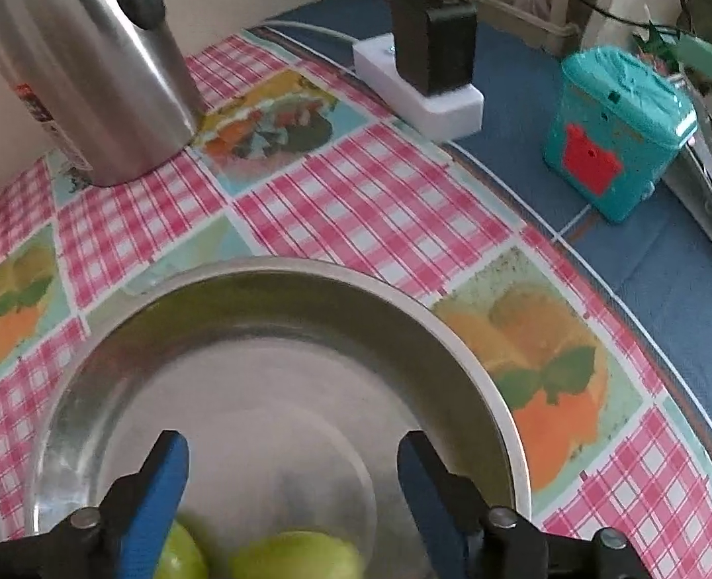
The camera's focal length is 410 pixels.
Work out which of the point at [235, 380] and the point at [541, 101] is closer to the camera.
The point at [235, 380]
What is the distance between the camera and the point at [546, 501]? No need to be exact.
About 15 centimeters
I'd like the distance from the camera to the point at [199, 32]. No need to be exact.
About 36 centimeters
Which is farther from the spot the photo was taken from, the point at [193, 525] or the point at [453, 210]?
The point at [453, 210]
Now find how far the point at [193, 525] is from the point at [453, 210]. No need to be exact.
About 22 centimeters
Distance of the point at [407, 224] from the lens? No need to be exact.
About 23 centimeters
